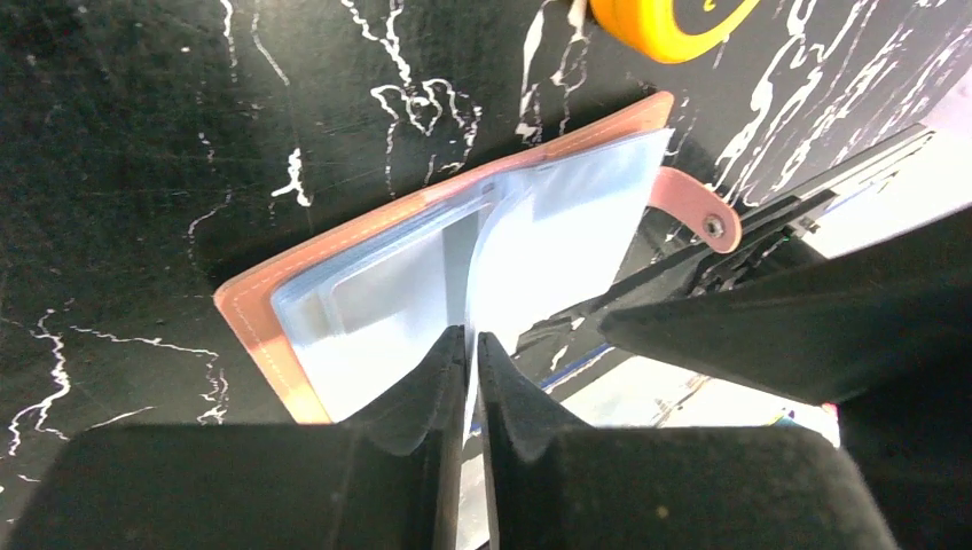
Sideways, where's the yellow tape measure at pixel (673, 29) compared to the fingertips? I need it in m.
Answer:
0.050 metres to the right
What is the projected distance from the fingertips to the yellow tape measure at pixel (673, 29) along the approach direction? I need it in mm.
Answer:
42 millimetres
